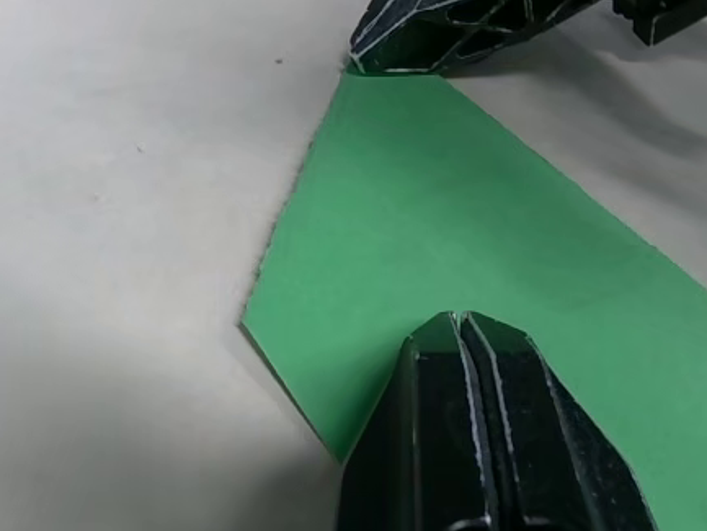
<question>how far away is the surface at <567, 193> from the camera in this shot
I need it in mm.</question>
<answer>125 millimeters.</answer>
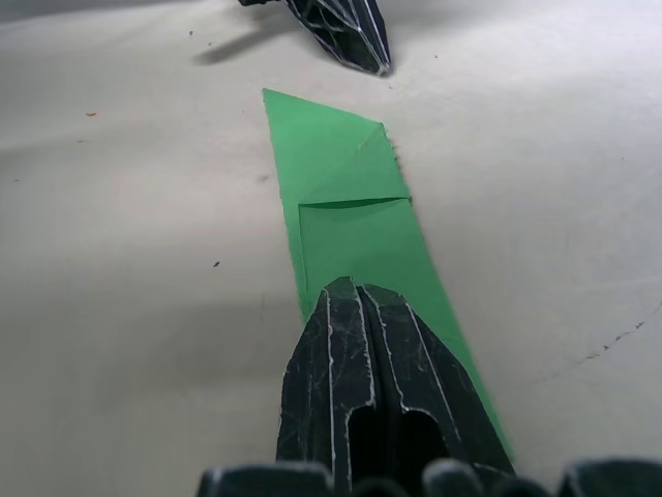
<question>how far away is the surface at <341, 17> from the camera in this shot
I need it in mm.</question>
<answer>159 millimeters.</answer>
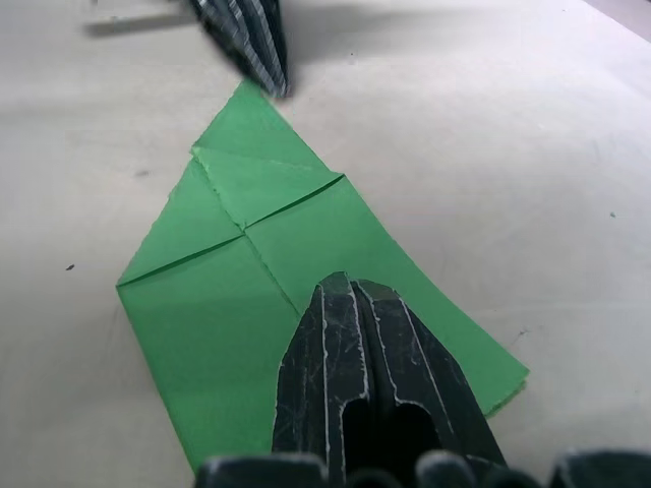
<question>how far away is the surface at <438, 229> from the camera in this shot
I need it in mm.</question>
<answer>114 millimeters.</answer>
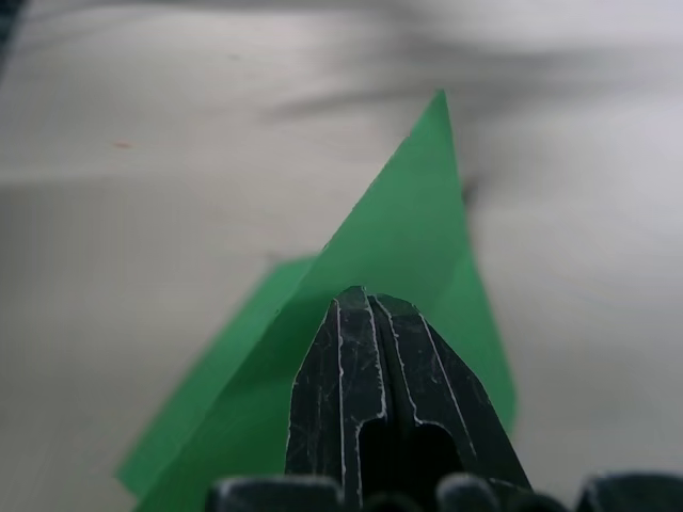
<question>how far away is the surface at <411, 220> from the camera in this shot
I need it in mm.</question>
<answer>132 millimeters.</answer>
